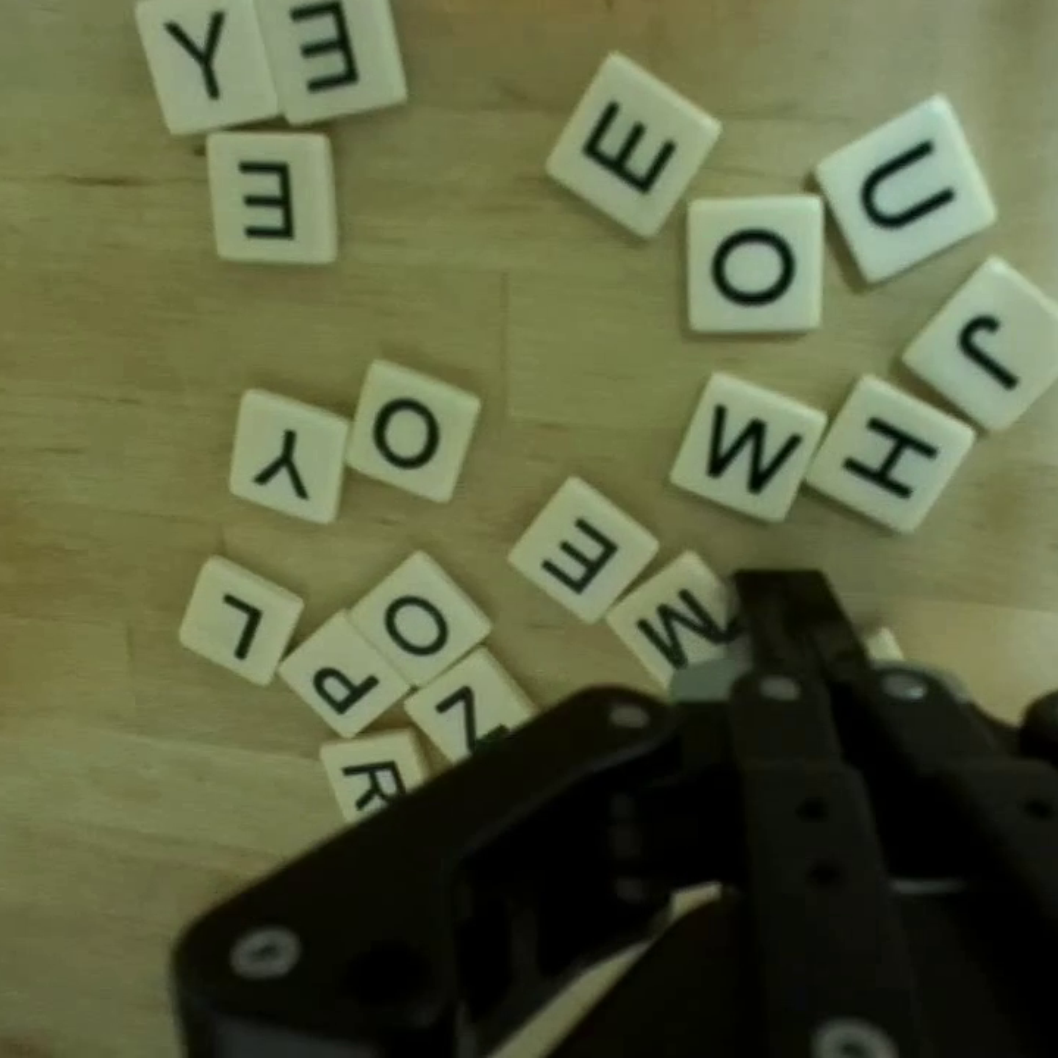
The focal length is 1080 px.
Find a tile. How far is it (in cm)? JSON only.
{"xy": [638, 137], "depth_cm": 15.1}
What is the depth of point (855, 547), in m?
0.170
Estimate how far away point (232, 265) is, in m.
0.173
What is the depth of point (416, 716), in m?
0.193
